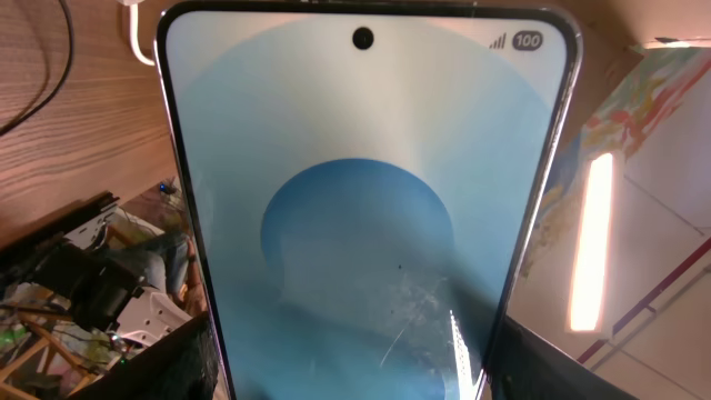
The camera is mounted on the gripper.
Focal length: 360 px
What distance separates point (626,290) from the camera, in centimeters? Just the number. 214.1
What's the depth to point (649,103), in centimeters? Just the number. 203.5
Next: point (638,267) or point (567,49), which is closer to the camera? point (567,49)
